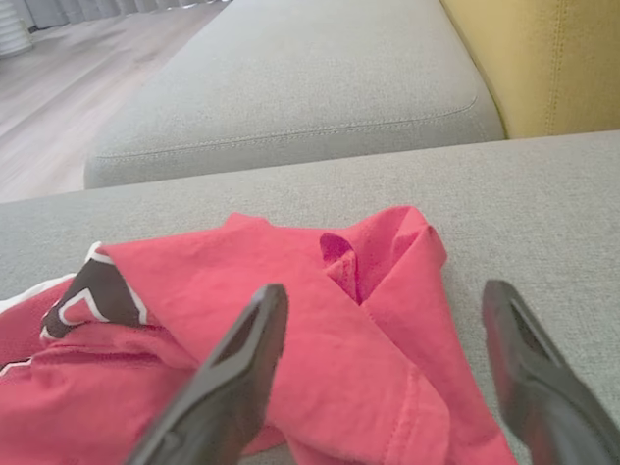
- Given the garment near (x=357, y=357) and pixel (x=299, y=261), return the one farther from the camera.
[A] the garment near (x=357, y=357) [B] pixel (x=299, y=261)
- B
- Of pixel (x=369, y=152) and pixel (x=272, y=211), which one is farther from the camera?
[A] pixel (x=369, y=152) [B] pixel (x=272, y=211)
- A
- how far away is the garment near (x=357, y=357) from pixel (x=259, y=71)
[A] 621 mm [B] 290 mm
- A
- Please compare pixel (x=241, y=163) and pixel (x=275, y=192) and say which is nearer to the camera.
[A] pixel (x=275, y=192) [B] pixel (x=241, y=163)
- A
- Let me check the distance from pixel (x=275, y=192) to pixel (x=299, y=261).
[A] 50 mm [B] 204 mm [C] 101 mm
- B
